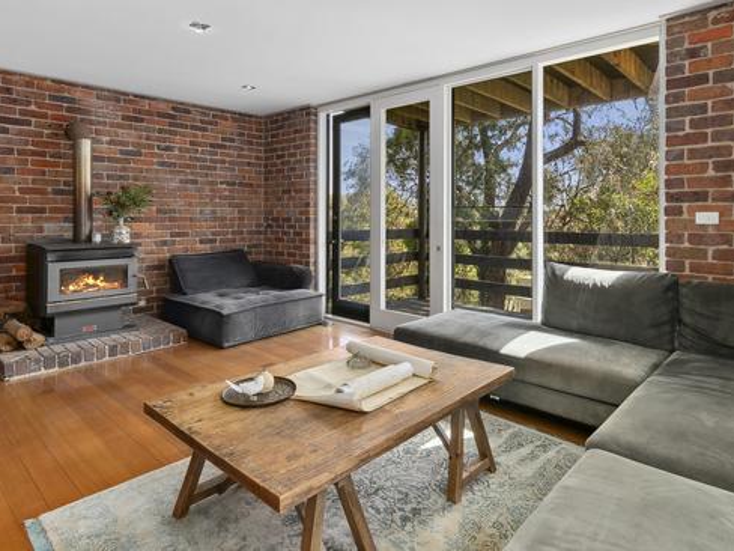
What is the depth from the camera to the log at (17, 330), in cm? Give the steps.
Edge pixels: (6, 320), (30, 339)
True size across the line of sight ≈ 22.6 cm
Size in the image = √((30 - 6)² + (339 - 320)²) = 31 px
Focal length ≈ 490 px
Distance from the camera = focal length · true size / size in the image = 490 · 22.6 / 31 = 357.2 cm
